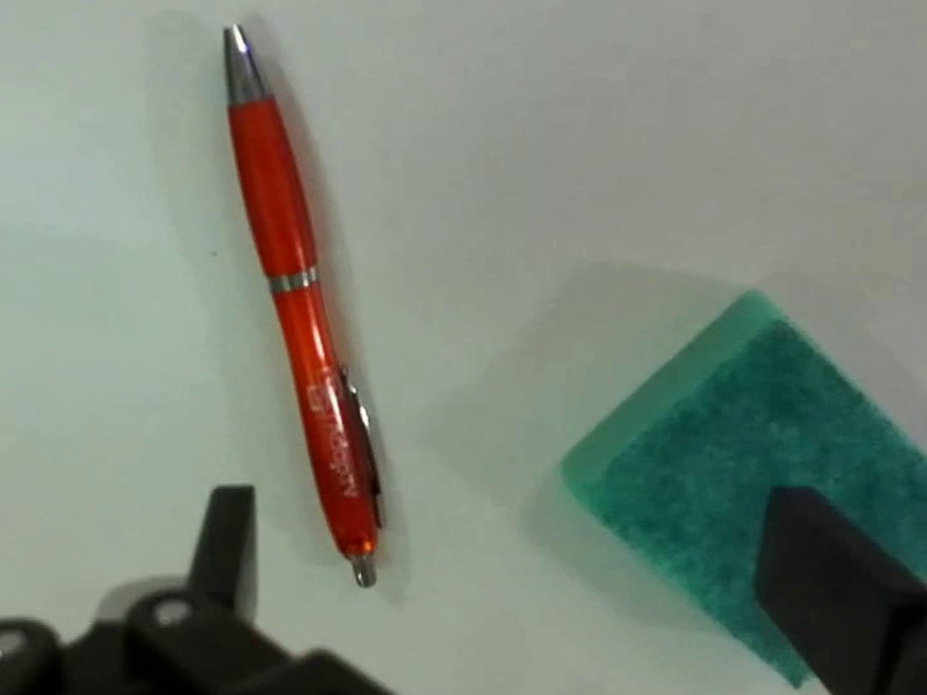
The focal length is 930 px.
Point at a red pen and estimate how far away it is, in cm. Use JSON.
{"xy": [299, 325], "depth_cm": 22.0}
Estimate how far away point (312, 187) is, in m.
0.215
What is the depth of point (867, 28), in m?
0.191
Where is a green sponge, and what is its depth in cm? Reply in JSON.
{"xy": [729, 466], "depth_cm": 21.6}
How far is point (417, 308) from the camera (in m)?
0.225
